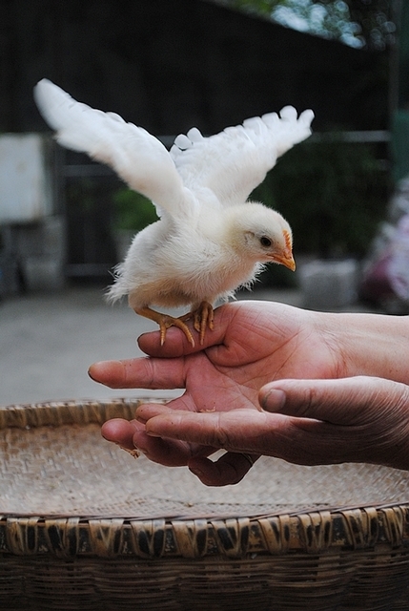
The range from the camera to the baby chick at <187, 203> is 0.832 m.
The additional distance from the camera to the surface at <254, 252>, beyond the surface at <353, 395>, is 0.172 m.
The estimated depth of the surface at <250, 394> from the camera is 0.812 m.
